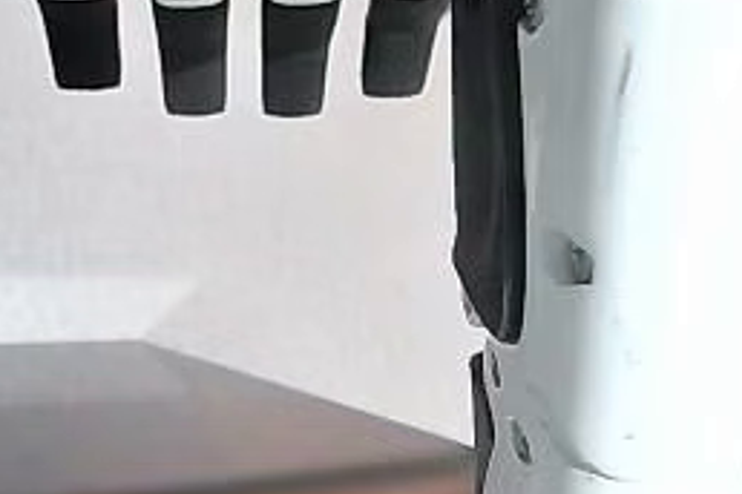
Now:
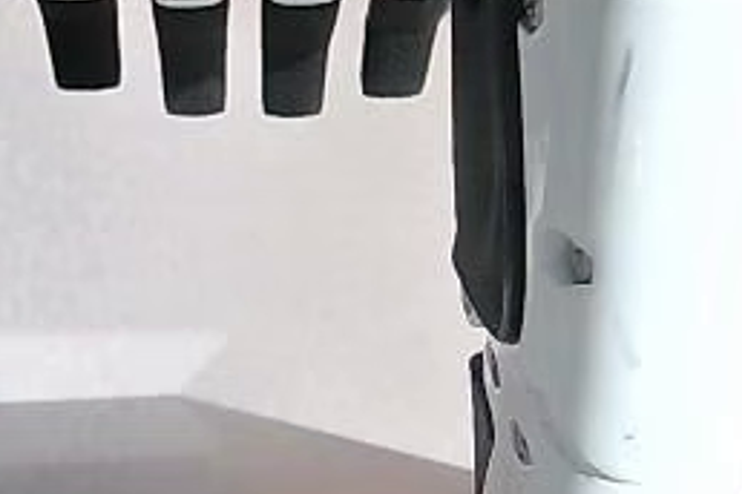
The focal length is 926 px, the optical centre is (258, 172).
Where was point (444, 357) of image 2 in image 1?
[424, 312]
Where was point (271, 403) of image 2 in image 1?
[242, 348]
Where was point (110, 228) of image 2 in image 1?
[77, 170]
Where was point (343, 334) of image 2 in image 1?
[320, 281]
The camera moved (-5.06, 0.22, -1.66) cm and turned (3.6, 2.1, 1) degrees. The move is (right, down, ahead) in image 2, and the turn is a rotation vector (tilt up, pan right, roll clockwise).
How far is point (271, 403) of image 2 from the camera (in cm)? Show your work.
In image 1: (242, 348)
Lens distortion: small
With the camera's turn undone = (242, 348) rotated by (-3.6, -2.1, -1) degrees = (211, 410)
Parallax in x = 211 - 271 = -60 px
Pixels from centre = 211 - 258 = -47 px
Depth = (focal length · move right - pixels from centre · move ahead) / parallax = (926 · (-5.06) - (-47) · (-1.66)) / (-60) = (-4685.56 - 78.02) / (-60) = -4763.58 / (-60) = 79.4 cm
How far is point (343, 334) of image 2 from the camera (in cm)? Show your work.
In image 1: (320, 281)
Lens distortion: small
With the camera's turn undone = (320, 281) rotated by (-3.6, -2.1, -1) degrees = (289, 339)
Parallax in x = 289 - 343 = -54 px
Pixels from centre = 289 - 258 = 31 px
Depth = (focal length · move right - pixels from centre · move ahead) / parallax = (926 · (-5.06) - 31 · (-1.66)) / (-54) = (-4685.56 - (-51.46)) / (-54) = -4634.1 / (-54) = 85.8 cm
